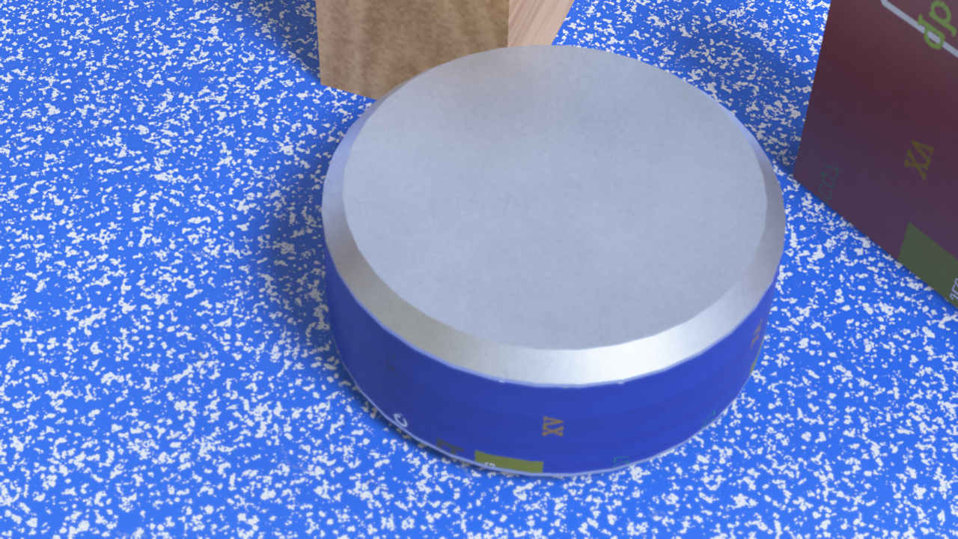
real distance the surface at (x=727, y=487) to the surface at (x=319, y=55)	5 inches
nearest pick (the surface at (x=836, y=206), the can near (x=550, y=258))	The can near (x=550, y=258)
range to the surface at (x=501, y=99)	13 inches
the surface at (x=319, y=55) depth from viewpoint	15 inches
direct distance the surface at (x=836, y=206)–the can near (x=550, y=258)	3 inches
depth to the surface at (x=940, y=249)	14 inches
